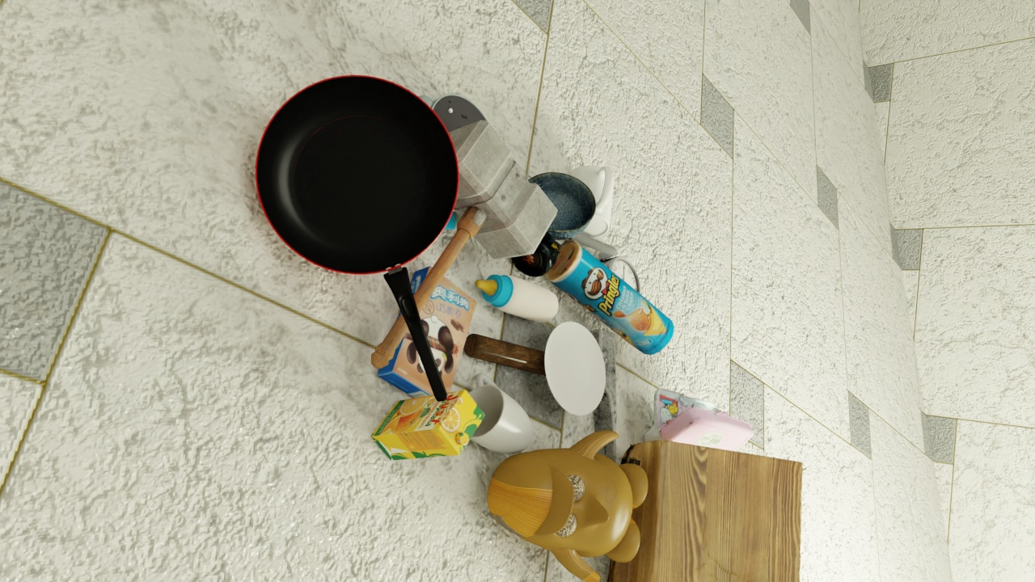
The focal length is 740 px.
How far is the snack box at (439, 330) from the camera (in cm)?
90.6
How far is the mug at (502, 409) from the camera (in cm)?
95.3
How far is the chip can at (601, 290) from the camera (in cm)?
114.7
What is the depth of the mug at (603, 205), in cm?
116.8
